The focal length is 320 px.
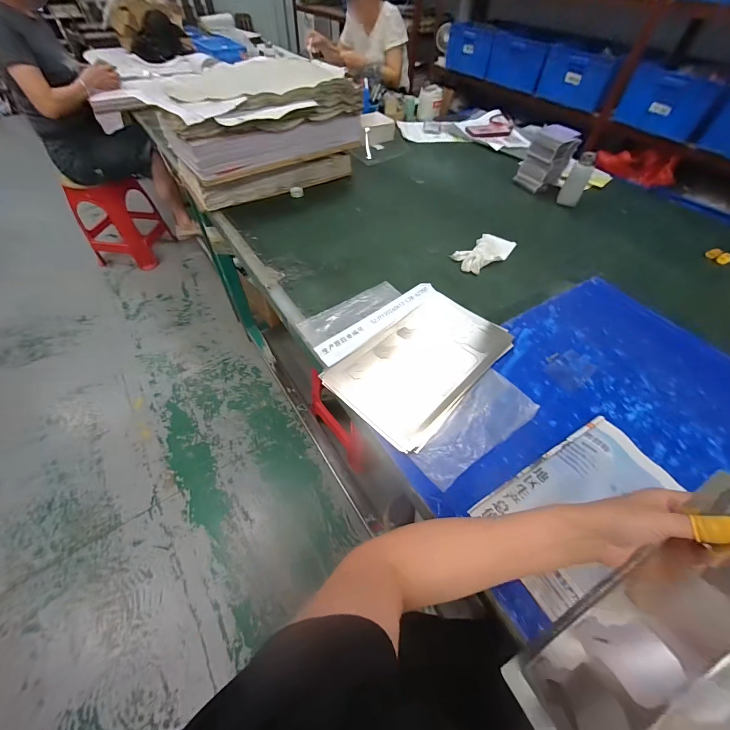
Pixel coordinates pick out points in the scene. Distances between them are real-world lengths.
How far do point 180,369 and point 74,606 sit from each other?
0.884m

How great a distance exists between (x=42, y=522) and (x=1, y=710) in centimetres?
48.3

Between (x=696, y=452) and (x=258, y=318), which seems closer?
(x=696, y=452)

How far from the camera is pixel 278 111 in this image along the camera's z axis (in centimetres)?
73.1

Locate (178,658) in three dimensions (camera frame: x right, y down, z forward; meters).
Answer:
(-0.517, 0.811, 0.882)

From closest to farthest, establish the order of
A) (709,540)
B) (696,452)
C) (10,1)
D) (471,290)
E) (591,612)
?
1. (709,540)
2. (591,612)
3. (696,452)
4. (471,290)
5. (10,1)

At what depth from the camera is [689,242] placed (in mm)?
791

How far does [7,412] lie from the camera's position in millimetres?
1361

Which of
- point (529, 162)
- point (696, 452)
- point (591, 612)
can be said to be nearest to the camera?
point (591, 612)

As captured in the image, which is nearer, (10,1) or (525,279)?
(525,279)

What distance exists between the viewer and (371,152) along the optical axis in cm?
110.0

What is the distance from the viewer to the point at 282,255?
0.733 metres

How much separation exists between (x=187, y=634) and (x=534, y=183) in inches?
64.82

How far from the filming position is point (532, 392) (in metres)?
0.528

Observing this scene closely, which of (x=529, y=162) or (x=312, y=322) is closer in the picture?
(x=312, y=322)

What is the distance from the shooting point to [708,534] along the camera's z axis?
0.274m

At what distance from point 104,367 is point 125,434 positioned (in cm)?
41.5

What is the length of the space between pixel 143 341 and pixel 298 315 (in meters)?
1.370

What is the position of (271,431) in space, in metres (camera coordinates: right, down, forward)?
(-0.385, 0.271, 1.305)

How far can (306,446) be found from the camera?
4.194 feet

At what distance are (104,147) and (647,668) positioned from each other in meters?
2.419

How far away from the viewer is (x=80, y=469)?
1.202m

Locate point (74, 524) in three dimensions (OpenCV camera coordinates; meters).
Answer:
(-0.995, 0.545, 1.092)
